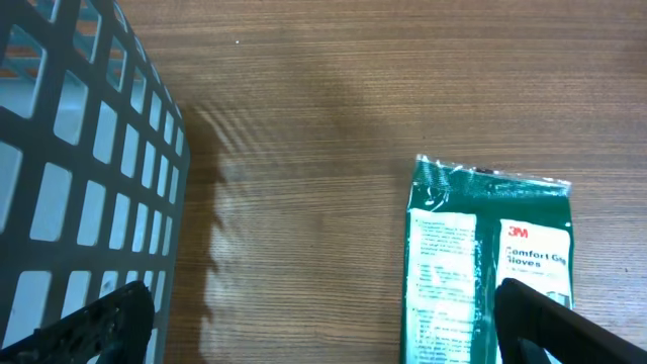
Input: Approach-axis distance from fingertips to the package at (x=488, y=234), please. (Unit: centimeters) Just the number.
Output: 14.5
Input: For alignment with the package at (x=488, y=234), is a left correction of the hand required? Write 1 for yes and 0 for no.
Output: 0
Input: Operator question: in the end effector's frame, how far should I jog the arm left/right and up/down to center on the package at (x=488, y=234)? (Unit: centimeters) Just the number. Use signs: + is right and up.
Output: [13.0, -7.9]
